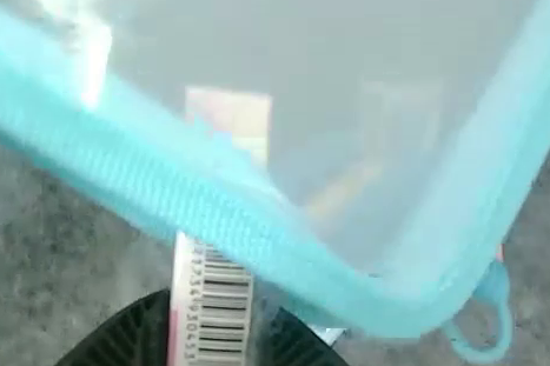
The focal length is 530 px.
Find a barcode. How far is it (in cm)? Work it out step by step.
Position in the image: (212, 288)
Endpoints: (173, 313), (250, 316)
Size in the image = sqrt((250 - 173)^2 + (316 - 313)^2) = 77 px
Actual size ≈ 1.6 cm
Depth = focal length * actual size / size in the image = 530 * 1.6 / 77 = 11.0 cm
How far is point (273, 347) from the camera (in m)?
0.11
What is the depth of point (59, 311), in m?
0.22
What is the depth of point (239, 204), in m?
0.10
